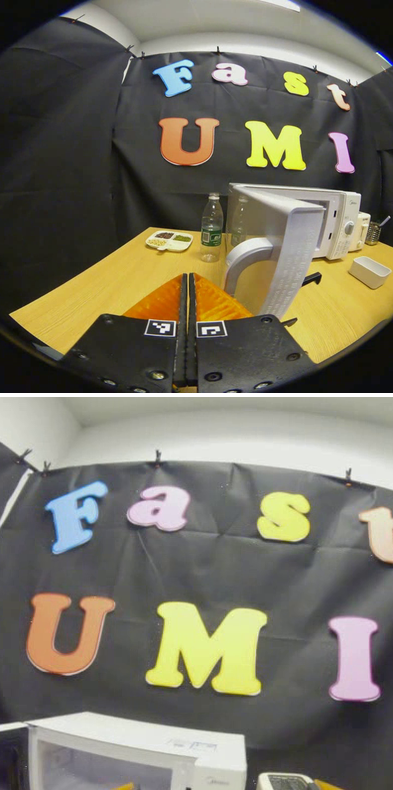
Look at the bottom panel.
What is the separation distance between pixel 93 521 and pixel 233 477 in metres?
0.589

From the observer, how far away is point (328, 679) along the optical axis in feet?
2.877

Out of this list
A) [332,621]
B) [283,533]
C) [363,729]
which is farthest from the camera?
[283,533]

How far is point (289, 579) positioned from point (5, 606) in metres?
1.008

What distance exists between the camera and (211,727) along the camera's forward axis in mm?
866

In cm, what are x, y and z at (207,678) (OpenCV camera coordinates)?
(3.4, 29.2, 93.5)

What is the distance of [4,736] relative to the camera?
40.7cm

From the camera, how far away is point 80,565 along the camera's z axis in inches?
43.27

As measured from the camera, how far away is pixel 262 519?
1.147 metres

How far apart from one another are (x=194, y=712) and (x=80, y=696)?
373 millimetres

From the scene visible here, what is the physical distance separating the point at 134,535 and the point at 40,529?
38.2cm

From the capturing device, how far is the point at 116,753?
1.481ft

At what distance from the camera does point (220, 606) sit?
103.2 cm

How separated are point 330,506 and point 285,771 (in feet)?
3.642

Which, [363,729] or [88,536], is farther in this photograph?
[88,536]

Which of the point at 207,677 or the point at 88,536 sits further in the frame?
the point at 88,536

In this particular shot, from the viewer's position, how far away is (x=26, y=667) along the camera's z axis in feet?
3.111

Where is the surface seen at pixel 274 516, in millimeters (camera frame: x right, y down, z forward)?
(283, -339, 1149)

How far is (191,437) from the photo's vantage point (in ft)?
4.599

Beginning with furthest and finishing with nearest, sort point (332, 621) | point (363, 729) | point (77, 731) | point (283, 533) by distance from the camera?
1. point (283, 533)
2. point (332, 621)
3. point (363, 729)
4. point (77, 731)

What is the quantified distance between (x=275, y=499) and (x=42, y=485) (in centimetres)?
96.3

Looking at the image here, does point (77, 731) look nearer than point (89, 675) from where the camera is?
Yes

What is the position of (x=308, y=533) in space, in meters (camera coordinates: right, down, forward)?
(0.400, -0.266, 1.109)
